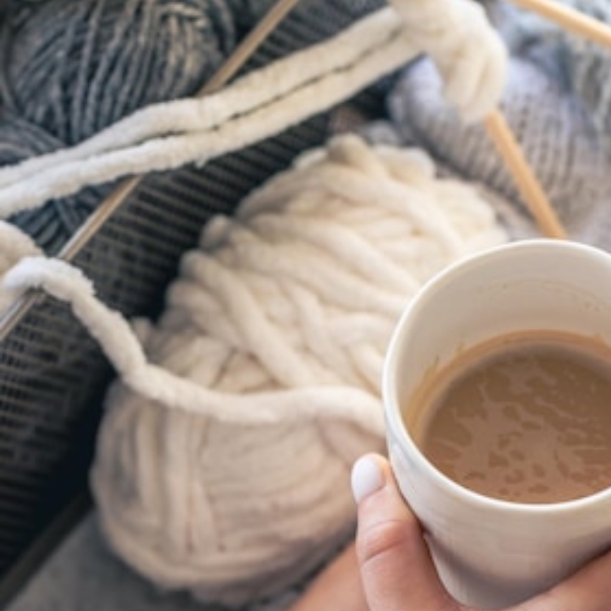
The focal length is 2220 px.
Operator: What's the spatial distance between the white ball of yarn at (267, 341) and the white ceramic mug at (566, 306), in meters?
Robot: 0.172
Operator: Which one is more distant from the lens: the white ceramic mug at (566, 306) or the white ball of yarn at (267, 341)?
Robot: white ball of yarn
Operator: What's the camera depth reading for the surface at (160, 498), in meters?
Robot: 0.737
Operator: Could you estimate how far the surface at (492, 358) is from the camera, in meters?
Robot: 0.584
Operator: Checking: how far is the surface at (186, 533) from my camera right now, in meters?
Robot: 0.738
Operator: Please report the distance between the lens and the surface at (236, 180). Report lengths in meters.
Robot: 0.776
